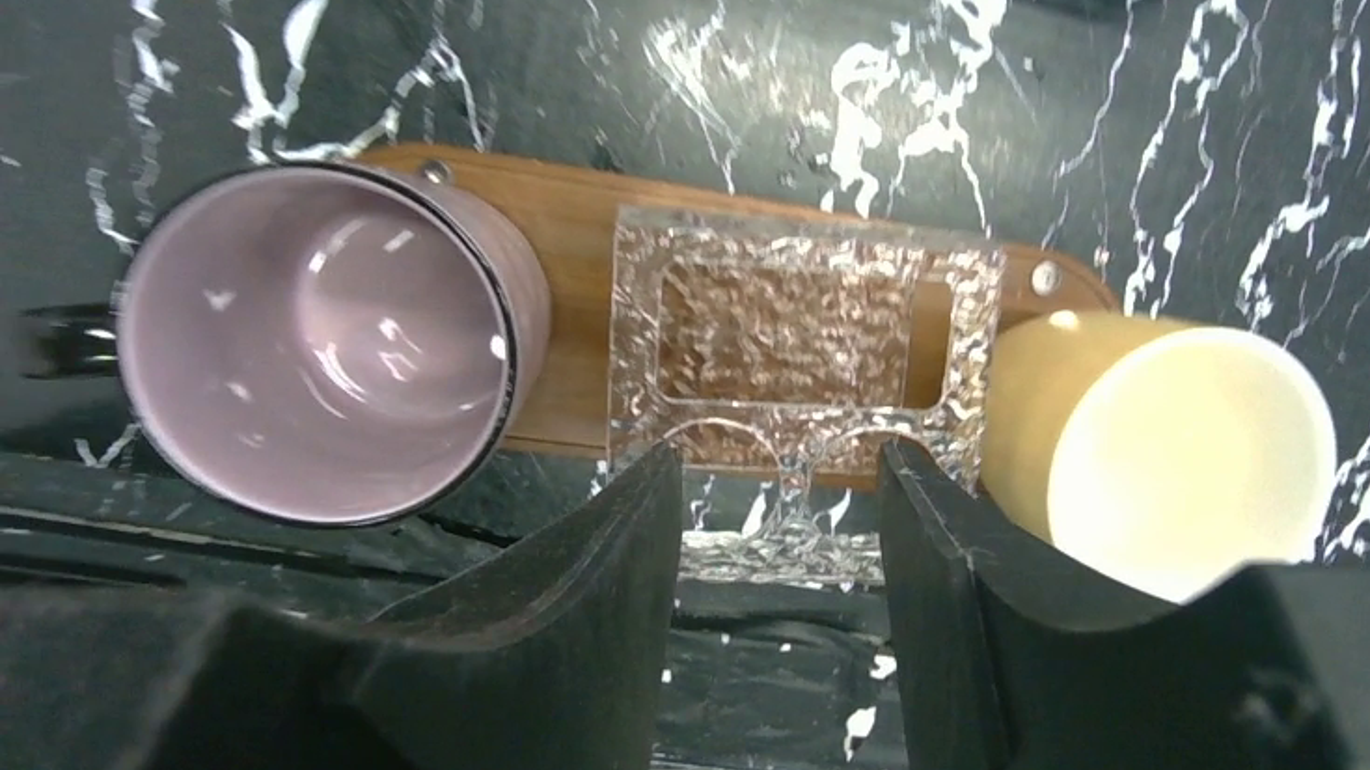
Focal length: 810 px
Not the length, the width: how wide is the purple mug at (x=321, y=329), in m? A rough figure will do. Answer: Approximately 0.09 meters.
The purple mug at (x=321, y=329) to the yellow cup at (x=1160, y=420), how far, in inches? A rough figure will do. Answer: About 10 inches apart.
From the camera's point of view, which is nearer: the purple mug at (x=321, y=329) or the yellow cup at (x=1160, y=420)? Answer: It looks like the yellow cup is nearer.
